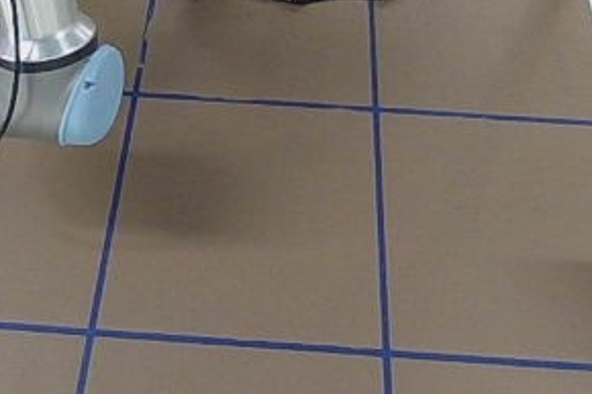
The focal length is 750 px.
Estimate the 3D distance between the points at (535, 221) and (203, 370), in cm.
53.6
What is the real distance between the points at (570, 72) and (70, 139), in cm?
87.8
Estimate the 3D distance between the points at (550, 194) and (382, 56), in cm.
35.4
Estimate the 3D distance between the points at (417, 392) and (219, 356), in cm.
26.2
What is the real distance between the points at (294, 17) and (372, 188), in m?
0.369
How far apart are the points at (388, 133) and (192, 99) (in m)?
0.325
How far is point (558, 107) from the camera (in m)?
1.244
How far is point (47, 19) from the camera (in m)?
0.791
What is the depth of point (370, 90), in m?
1.263
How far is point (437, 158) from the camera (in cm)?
118.6
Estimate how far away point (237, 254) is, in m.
1.087
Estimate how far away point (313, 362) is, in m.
1.000
